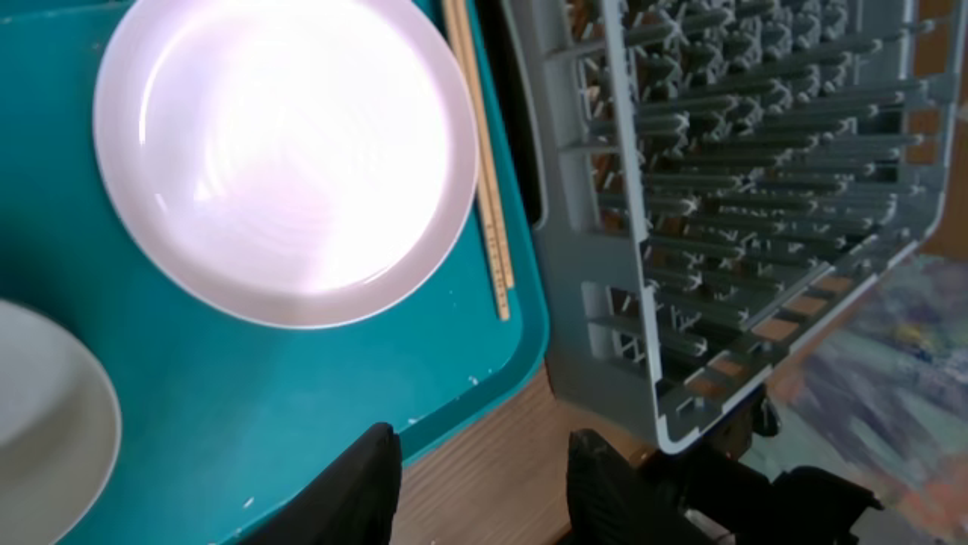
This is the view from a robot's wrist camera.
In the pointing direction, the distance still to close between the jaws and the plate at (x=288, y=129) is 19.1 cm.
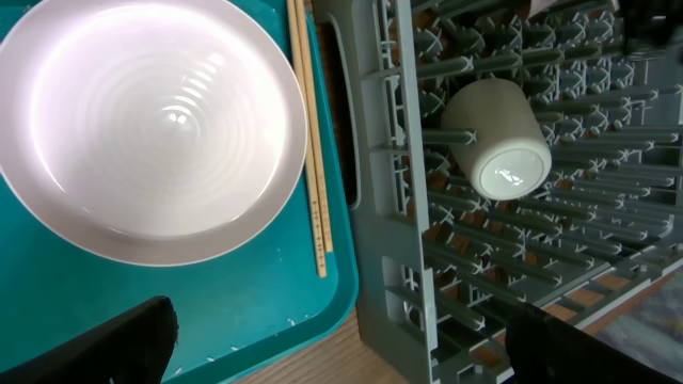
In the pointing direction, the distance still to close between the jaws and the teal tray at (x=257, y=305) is 15.2 cm.
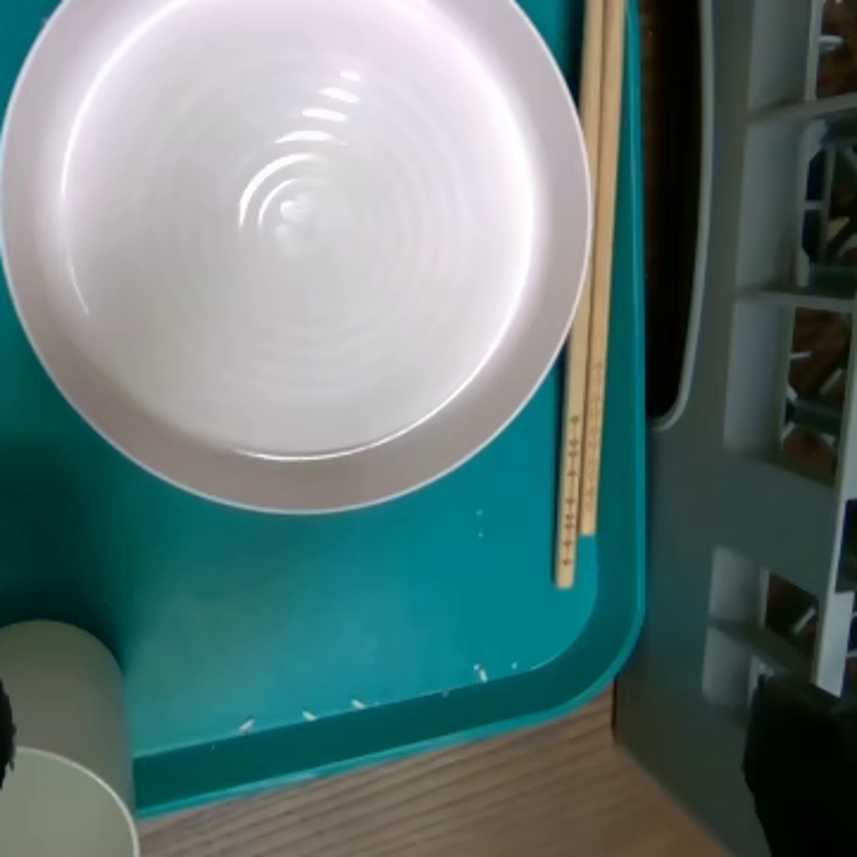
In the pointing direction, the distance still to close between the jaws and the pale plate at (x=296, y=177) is 19.3 cm.
